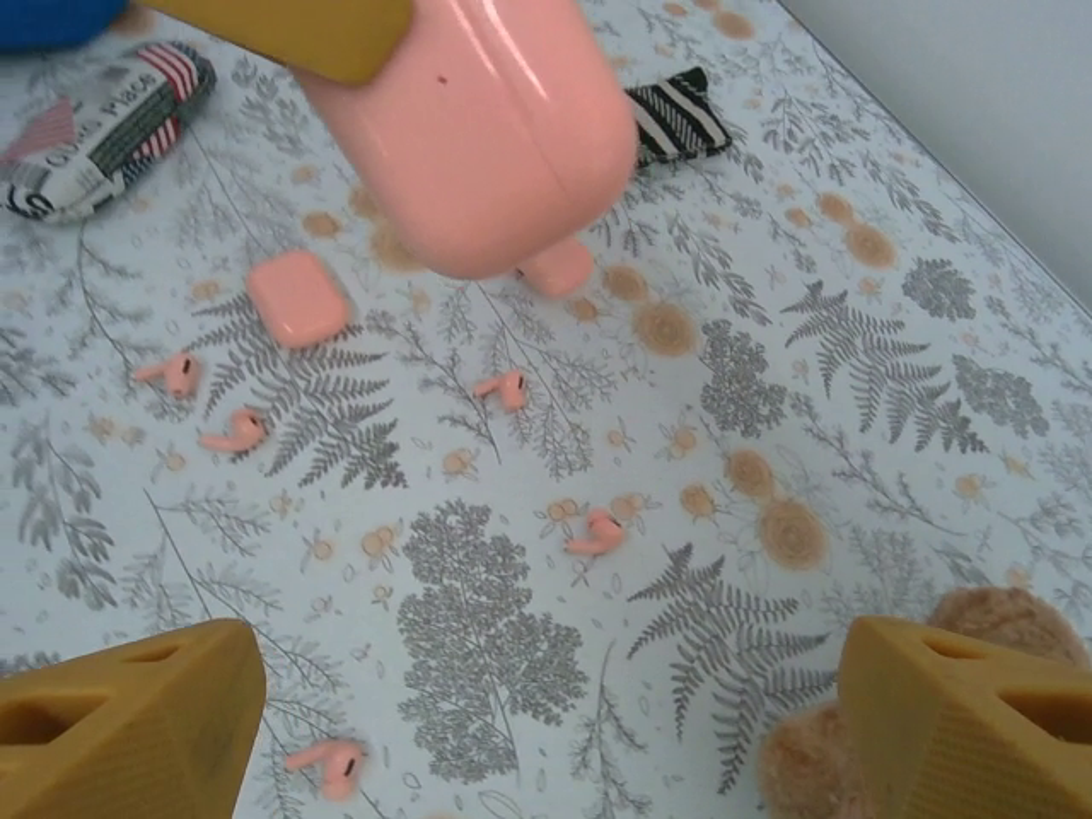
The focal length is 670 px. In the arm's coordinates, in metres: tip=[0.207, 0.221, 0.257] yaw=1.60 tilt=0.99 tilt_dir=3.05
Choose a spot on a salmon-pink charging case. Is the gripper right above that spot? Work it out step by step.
Salmon-pink charging case: at (470, 128)
Going straight down, the gripper lands at: (456, 749)
Error right in the picture ~ -0.017 m (measured in the arm's xy plane; from this camera angle, the point appears right of the landing spot)
Error up in the picture ~ 0.071 m
Picture right, in the arm's axes = (cos(yaw), sin(yaw)) = (cos(1.60), sin(1.60)) = (-0.029, 1.000)
Picture up, in the arm's axes = (-sin(yaw), cos(yaw)) = (-1.000, -0.029)
Move = error right * picture right + error up * picture up = -0.017 * (-0.029, 1.000) + 0.071 * (-1.000, -0.029) = (-0.071, -0.019) m
New position = tip + move = (0.207, 0.221) + (-0.071, -0.019) = (0.136, 0.202) m
Distance to move = sqrt((-0.071)**2 + (-0.019)**2) = 0.073 m
Lined up (within 0.02 m)? 0.073 >= 0.02, so no
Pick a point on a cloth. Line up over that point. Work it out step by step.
Cloth: at (512, 649)
Going straight down, the gripper lands at: (456, 749)
Error right in the picture ~ 0.024 m
Error up in the picture ~ 0.044 m
Picture right, in the arm's axes = (cos(yaw), sin(yaw)) = (cos(1.60), sin(1.60)) = (-0.029, 1.000)
Picture up, in the arm's axes = (-sin(yaw), cos(yaw)) = (-1.000, -0.029)
Move = error right * picture right + error up * picture up = 0.024 * (-0.029, 1.000) + 0.044 * (-1.000, -0.029) = (-0.045, 0.023) m
New position = tip + move = (0.207, 0.221) + (-0.045, 0.023) = (0.162, 0.244) m
Distance to move = sqrt((-0.045)**2 + 0.023**2) = 0.051 m
Lined up already (within 0.02 m)? 0.051 >= 0.02, so no
